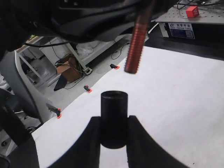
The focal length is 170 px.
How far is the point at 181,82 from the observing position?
51.9 cm

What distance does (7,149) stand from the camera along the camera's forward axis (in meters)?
2.243

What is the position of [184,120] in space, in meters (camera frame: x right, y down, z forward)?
(0.174, 0.108, 0.420)

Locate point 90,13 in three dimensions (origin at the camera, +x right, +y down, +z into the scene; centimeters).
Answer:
(-1.8, -5.1, 13.9)

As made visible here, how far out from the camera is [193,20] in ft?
2.134

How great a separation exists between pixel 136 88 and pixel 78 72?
211.1 cm

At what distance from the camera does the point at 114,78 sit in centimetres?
70.9

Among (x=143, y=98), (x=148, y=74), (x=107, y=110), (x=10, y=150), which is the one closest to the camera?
(x=107, y=110)

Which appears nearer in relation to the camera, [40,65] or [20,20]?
[20,20]

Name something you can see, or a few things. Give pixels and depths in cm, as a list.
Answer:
- black sleeve [114, 111]: 10.7 cm

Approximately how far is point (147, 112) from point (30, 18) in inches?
16.08

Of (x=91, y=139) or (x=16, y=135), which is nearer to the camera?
(x=91, y=139)

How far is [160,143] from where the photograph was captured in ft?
1.329

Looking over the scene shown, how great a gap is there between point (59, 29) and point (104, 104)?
0.078 metres

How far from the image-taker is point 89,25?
0.486 ft

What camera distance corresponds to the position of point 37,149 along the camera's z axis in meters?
0.594

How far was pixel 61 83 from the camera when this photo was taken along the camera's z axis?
2767 mm

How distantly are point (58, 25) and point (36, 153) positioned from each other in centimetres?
57.4
